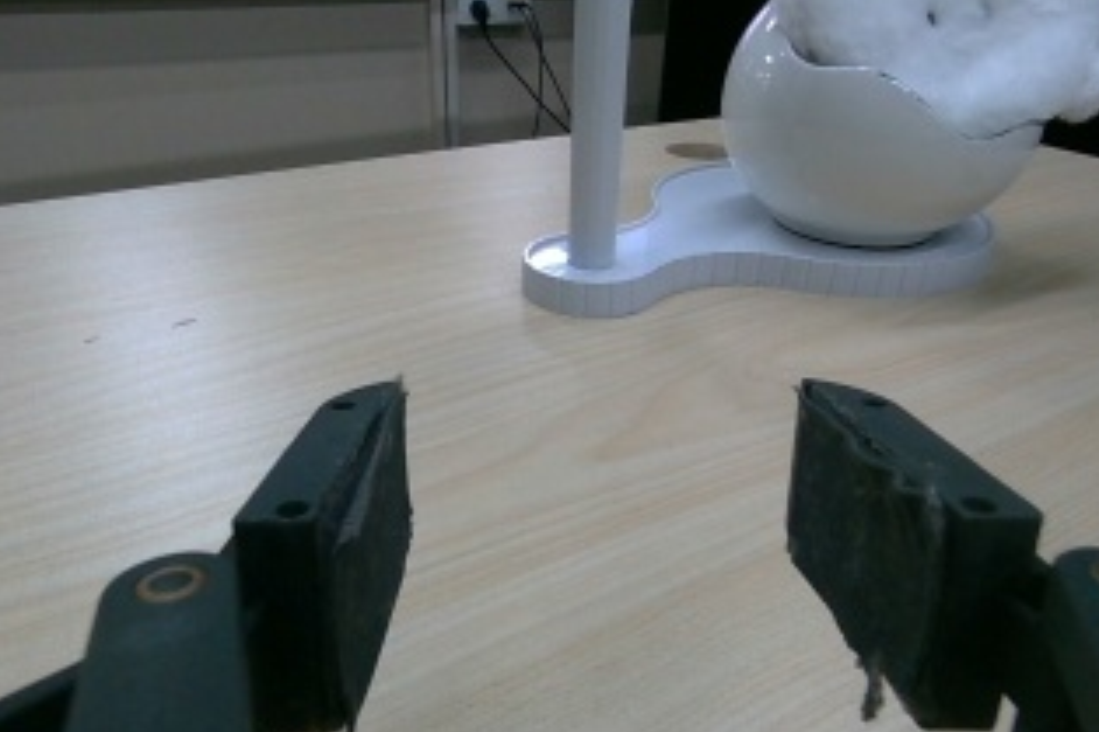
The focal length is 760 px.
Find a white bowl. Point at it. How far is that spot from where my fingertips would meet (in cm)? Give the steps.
Where the fingertips would meet: at (606, 432), depth ≈ 11.4 cm
White bowl: at (866, 173), depth ≈ 30.1 cm
Forward = object depth - fingertip depth = 30.1 - 11.4 = 18.7 cm
Right of the fingertips ≈ 11.9 cm
Down from the fingertips ≈ -9.1 cm
Straight-line distance = sqrt(forward^2 + right^2 + down^2) = sqrt(18.7^2 + 11.9^2 + (-9.1)^2) = 24.0 cm
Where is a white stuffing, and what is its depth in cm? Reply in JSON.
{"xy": [988, 33], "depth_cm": 30.8}
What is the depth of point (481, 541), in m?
0.191
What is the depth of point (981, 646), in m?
0.071
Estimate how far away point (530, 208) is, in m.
0.421
